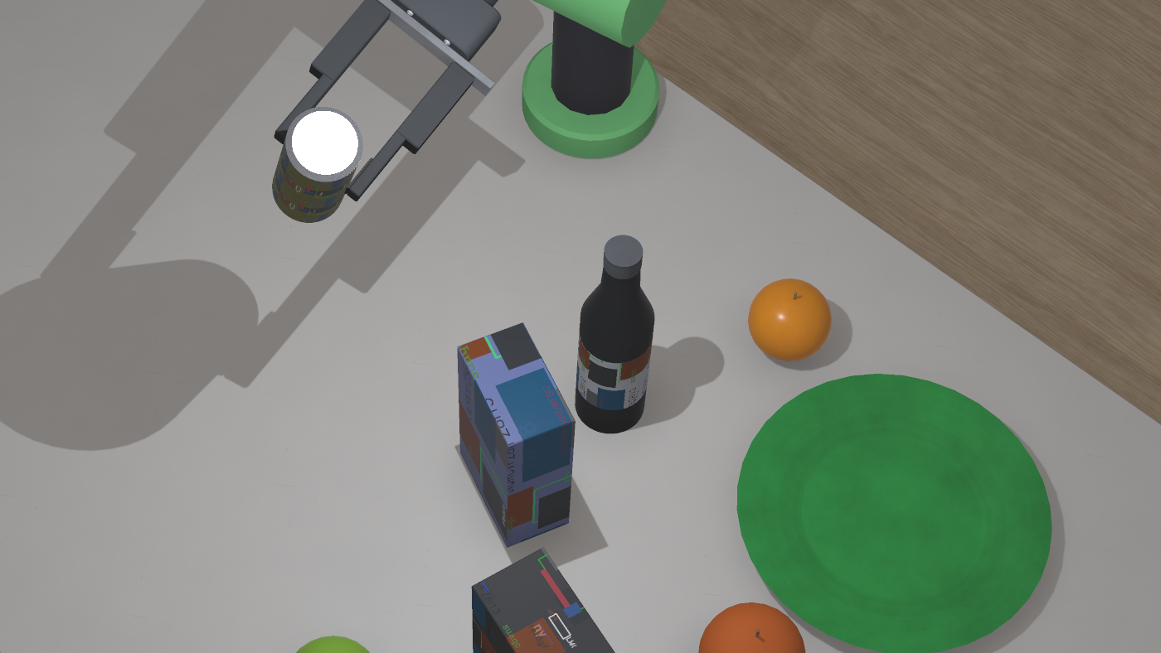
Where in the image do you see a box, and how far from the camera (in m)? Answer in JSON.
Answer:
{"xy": [515, 433], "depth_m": 1.594}

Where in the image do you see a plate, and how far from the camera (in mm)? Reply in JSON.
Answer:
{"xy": [894, 514], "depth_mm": 1757}

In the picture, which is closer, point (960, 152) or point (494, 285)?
point (494, 285)

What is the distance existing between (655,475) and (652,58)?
1.296 metres

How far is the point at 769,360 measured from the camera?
6.035 ft

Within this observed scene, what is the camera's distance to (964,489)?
1772 mm

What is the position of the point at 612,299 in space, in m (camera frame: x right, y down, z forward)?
(0.025, -0.021, 1.647)

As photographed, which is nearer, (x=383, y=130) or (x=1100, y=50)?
(x=383, y=130)

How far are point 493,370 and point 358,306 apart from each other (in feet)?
0.883

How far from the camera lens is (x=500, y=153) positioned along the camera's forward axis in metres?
1.951

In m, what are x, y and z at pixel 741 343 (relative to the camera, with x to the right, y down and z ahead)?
(0.142, 0.015, 1.848)

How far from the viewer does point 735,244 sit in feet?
6.248

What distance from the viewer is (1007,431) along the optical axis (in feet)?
5.868

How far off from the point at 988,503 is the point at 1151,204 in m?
1.220

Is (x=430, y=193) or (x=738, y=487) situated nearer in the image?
(x=738, y=487)

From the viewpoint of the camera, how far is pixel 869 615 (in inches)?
66.88

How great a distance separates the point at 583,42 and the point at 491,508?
42.4 centimetres

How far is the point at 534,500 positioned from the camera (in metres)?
1.682

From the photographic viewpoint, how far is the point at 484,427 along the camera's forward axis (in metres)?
1.644
